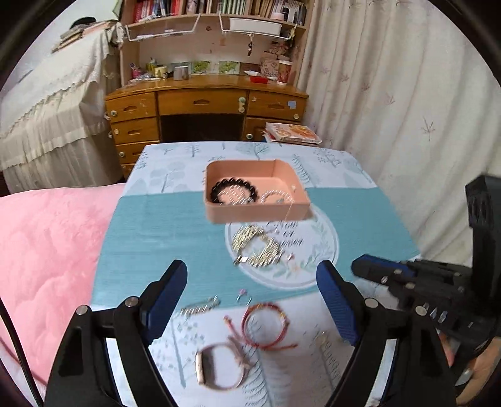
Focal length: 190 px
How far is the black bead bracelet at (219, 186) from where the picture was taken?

0.38 m

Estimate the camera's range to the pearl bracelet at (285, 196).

0.39 m

